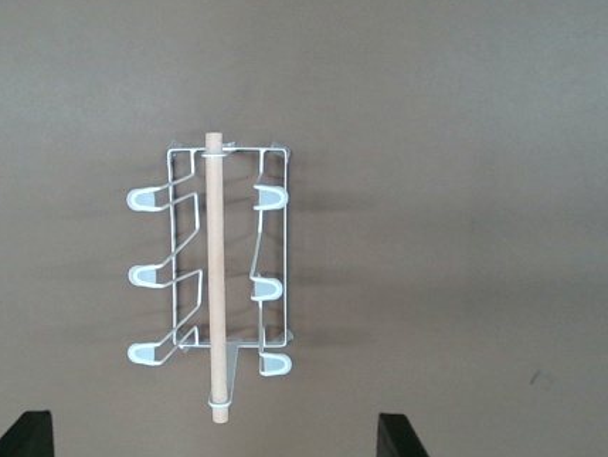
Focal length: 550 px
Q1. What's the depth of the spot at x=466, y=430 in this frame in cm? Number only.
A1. 67.9

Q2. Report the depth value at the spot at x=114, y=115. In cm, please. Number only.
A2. 59.8

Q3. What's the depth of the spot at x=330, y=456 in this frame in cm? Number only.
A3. 67.4

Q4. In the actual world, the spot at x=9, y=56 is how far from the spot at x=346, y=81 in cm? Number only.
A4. 37.5

